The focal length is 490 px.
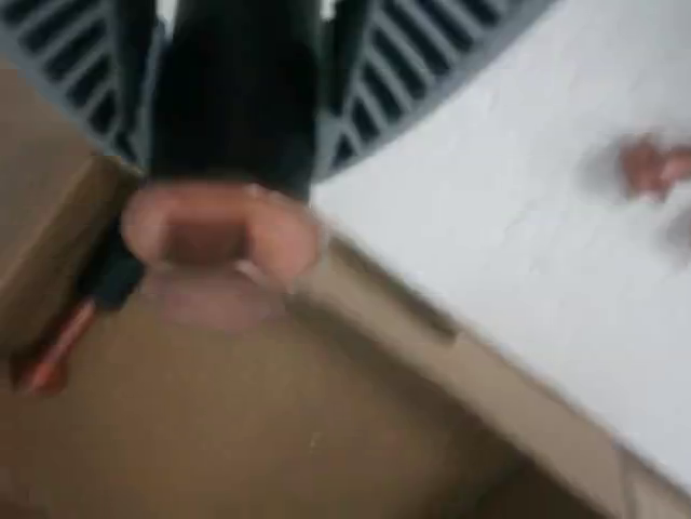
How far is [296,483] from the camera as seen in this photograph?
0.256 metres

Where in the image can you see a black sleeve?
[232, 103]

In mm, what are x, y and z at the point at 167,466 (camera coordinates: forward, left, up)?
(258, 90, -112)

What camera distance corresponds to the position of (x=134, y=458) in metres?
0.259

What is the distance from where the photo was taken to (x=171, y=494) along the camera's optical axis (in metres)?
0.252

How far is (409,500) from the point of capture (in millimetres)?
253

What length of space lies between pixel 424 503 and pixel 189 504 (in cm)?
12.0

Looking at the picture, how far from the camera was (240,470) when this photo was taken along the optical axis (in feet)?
0.846

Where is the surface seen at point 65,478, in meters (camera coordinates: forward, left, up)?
(0.253, 0.141, -0.117)

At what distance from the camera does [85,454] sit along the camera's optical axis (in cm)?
25.9

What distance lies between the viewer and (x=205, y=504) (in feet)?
0.820

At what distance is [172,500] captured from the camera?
0.250 meters
